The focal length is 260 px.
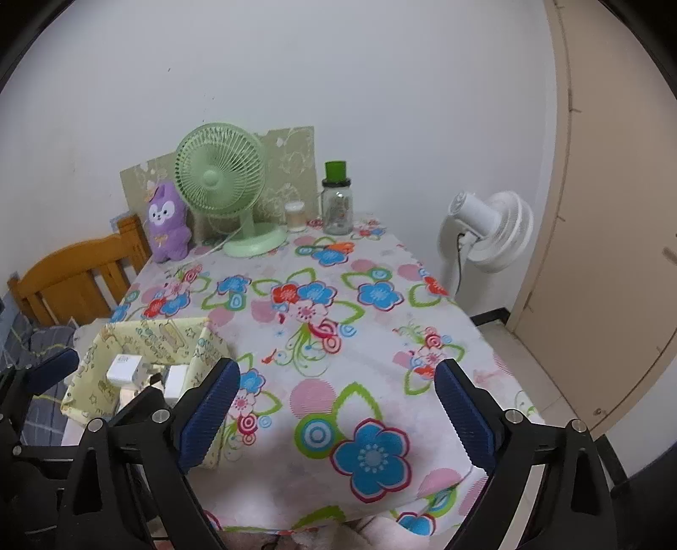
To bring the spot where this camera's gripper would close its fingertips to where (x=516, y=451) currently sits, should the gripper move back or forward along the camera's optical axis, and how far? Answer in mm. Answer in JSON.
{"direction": "back", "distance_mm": 79}

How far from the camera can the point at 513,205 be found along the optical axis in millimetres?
623

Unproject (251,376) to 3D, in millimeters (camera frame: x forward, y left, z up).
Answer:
(322, 113, -116)

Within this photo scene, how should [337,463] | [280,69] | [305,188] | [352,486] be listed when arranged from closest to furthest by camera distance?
1. [352,486]
2. [337,463]
3. [280,69]
4. [305,188]

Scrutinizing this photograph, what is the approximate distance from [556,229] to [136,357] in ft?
4.67

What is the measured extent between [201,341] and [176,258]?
48.0cm

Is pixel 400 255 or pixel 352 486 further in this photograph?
pixel 400 255

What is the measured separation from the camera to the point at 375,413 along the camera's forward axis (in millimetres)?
275

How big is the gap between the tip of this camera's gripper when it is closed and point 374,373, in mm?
210

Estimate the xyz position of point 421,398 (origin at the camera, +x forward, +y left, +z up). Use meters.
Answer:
(0.284, -0.103, -0.131)

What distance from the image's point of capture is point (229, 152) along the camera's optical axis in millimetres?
420

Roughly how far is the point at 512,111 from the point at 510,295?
3.085 feet

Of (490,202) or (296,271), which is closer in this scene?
(296,271)

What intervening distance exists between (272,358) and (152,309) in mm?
315

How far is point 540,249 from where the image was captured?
95.4 cm

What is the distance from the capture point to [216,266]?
0.57 m

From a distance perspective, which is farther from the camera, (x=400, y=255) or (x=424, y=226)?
(x=424, y=226)

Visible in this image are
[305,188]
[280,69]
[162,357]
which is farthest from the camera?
[305,188]

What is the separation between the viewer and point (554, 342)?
3.059 ft

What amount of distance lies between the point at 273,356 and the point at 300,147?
559 mm

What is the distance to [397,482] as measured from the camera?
0.20 meters

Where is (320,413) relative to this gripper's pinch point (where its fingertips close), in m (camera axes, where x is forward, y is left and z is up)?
(0.150, 0.019, -0.107)

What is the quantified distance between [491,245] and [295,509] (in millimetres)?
793

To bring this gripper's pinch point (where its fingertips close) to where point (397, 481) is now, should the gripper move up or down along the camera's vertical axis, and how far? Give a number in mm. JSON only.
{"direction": "down", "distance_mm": 156}

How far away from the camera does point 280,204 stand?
2.350ft

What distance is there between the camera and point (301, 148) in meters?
0.64

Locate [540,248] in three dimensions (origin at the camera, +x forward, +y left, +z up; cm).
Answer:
(95.3, -97.9, 19.8)
